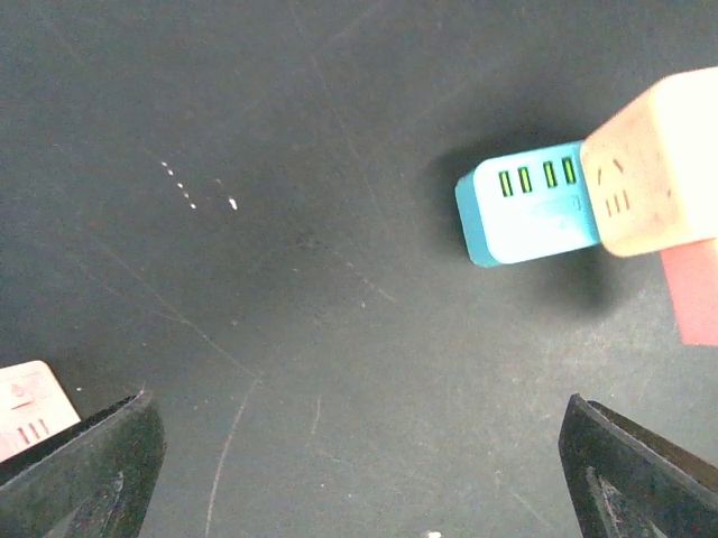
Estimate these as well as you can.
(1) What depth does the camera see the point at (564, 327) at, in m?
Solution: 0.232 m
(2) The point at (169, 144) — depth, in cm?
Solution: 22.8 cm
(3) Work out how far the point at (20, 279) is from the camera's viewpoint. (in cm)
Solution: 22.3 cm
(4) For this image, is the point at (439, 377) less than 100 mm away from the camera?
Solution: nope
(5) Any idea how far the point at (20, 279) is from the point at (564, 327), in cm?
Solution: 28.3 cm
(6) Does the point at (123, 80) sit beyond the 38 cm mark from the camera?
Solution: nope
